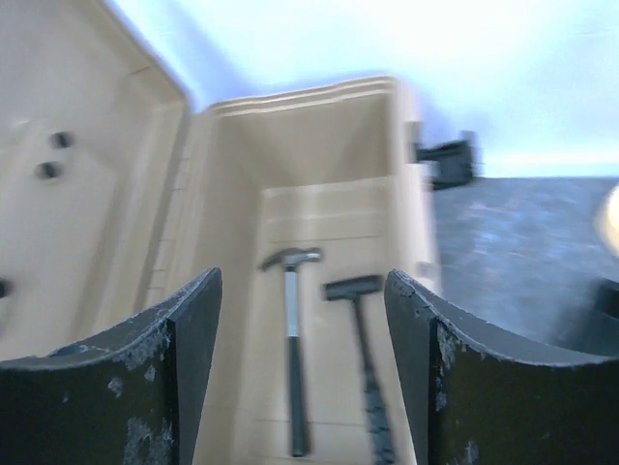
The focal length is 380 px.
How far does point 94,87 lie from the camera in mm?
317

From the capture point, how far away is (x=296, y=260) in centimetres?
51.0

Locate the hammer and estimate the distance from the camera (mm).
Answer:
(290, 339), 466 mm

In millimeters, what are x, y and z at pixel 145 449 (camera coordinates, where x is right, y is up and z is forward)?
(-35, -46, 80)

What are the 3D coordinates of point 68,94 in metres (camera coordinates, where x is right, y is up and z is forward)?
(-0.188, 0.109, 0.295)

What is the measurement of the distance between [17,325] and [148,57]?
0.875 feet

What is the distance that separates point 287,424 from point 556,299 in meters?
0.335

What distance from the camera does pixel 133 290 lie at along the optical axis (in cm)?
32.4

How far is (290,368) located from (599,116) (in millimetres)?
462

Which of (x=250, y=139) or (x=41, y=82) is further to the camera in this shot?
(x=250, y=139)

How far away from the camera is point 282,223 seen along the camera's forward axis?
54.9 centimetres

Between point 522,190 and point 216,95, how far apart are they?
42.5 centimetres

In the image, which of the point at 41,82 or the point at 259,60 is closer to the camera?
the point at 41,82

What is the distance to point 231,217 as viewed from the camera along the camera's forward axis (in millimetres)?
465

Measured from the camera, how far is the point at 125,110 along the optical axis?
0.342 m

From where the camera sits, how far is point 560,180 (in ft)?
1.589

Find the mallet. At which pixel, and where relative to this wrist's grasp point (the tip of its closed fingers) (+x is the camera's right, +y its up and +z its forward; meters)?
(363, 341), offset (0.067, -0.108, 0.293)

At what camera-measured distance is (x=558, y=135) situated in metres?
0.467
